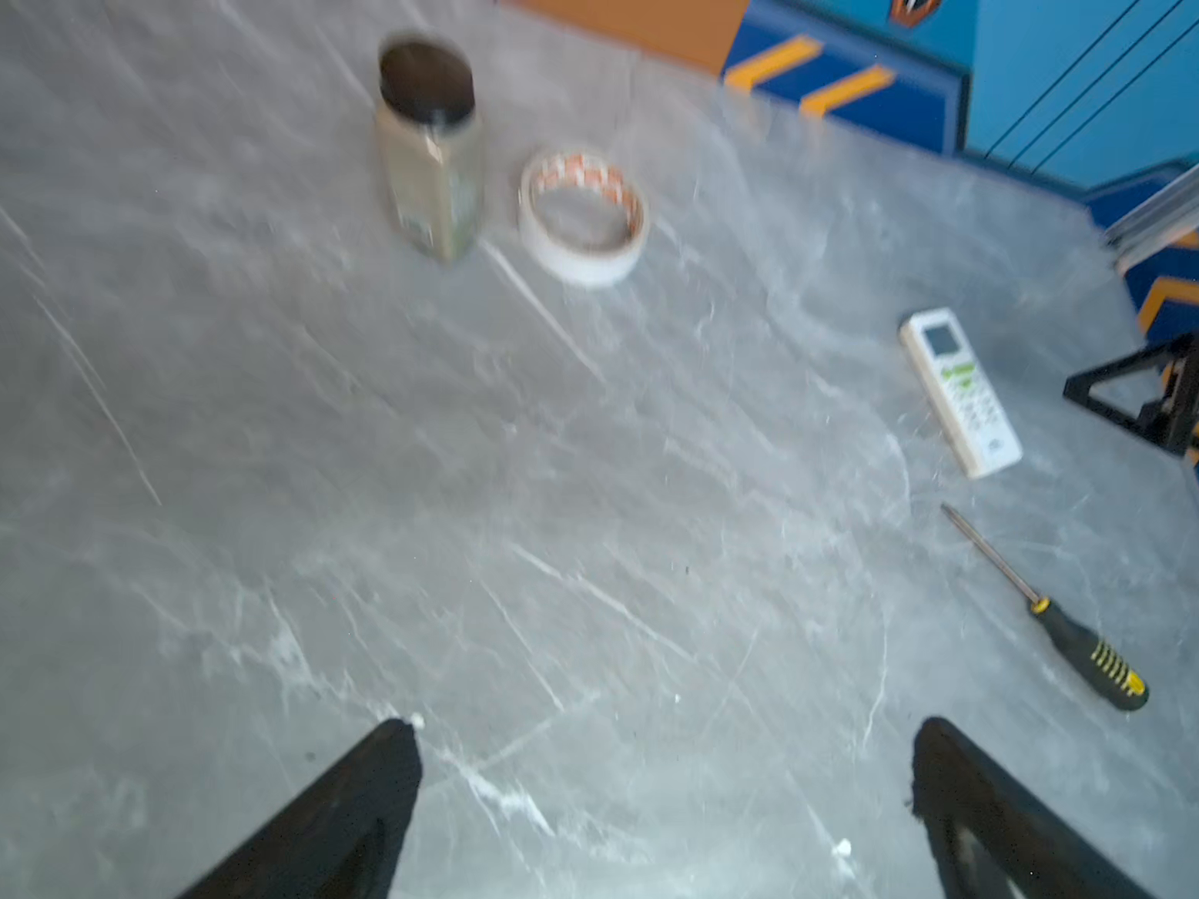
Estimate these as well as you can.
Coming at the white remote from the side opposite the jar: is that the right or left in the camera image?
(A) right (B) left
(A) right
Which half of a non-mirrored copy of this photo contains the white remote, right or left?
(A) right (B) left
(A) right
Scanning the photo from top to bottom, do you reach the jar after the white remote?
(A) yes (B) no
(B) no
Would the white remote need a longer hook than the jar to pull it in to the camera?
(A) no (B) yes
(B) yes
